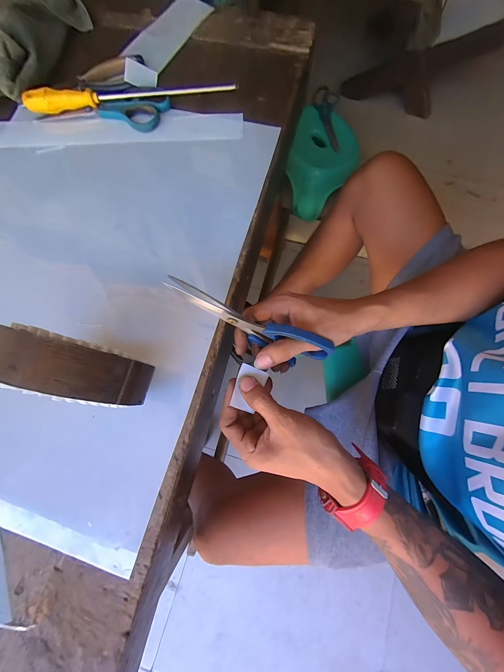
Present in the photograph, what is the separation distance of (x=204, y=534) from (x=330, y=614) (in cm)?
70.8

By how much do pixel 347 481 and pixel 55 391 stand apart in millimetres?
247

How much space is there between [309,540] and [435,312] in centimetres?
33.9

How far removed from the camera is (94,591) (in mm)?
237

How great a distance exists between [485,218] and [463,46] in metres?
0.52

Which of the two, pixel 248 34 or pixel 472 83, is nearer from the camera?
pixel 248 34

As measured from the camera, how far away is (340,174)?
2.450 feet

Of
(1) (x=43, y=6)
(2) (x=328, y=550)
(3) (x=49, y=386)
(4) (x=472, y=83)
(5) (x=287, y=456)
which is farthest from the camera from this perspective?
(4) (x=472, y=83)

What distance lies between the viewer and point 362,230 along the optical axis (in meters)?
0.49

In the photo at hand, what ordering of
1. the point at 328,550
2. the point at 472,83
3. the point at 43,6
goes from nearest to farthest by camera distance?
1. the point at 328,550
2. the point at 43,6
3. the point at 472,83

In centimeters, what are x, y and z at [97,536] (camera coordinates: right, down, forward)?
(-14.9, 19.4, 24.8)

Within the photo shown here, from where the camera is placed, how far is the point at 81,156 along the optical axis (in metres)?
0.38

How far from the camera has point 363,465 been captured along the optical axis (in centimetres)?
26.3

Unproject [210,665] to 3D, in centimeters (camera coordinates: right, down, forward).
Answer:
(-11.9, 93.6, 73.3)

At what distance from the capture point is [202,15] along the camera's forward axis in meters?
0.44

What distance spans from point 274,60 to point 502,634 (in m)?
0.72

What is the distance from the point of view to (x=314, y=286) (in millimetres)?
573

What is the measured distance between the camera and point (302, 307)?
0.907 feet

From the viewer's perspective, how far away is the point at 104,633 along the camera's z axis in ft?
0.76

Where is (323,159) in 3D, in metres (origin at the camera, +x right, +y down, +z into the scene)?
(0.211, -0.522, 0.761)

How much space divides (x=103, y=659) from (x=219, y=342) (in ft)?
0.97

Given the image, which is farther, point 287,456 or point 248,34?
point 248,34

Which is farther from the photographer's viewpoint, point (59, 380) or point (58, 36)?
point (58, 36)
